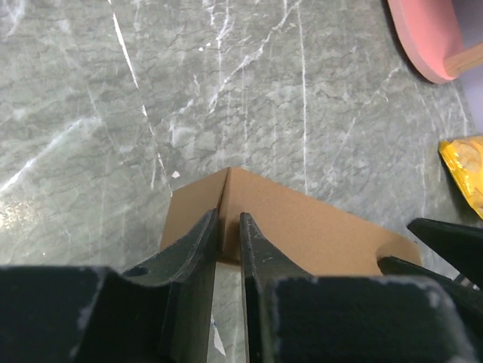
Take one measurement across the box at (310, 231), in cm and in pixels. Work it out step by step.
True span ≈ 20.0 cm
Opposite edges: (170, 202), (419, 255)
Span in the image = √((419 - 170)² + (255 - 202)²) = 255 px
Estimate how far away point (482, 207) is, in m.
0.432
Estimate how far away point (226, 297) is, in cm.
24.7
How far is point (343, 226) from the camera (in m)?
0.195
